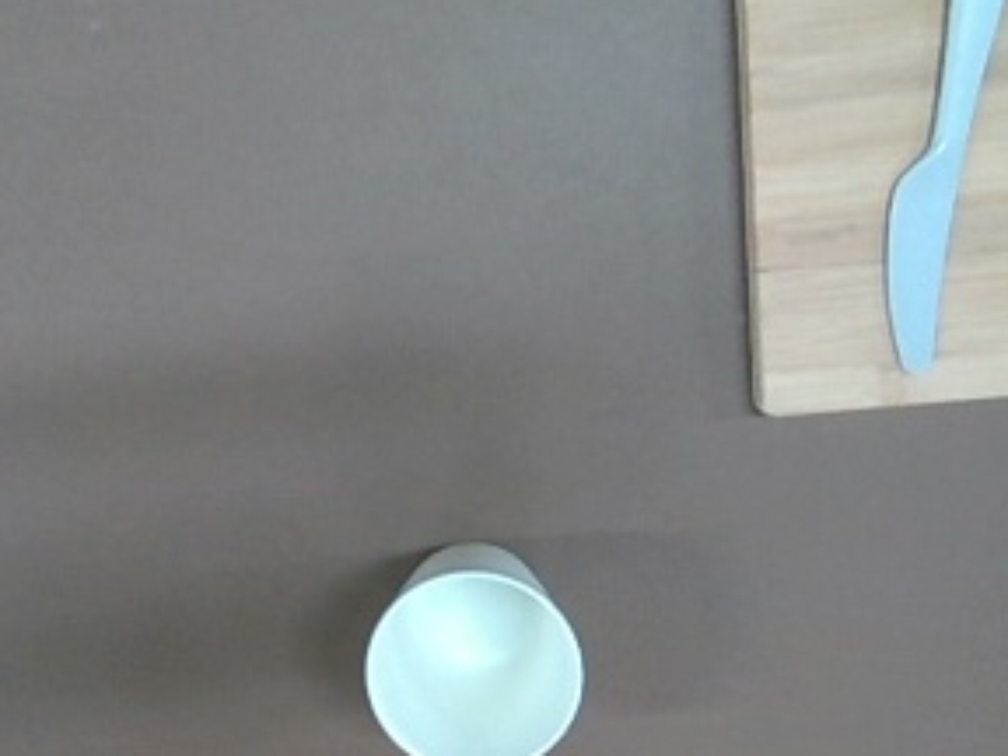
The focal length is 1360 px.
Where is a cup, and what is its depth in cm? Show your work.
Location: (470, 659)
Opposite edges: (398, 744), (549, 593)
Apparent span = sqrt((549 - 398)**2 + (744 - 593)**2) = 214 px
True span ~ 8.2 cm
Distance = focal length * true span / apparent span = 1360 * 8.2 / 214 = 52.1 cm
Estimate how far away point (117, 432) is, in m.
0.551
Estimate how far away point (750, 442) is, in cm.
53.4
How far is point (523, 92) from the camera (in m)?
0.508
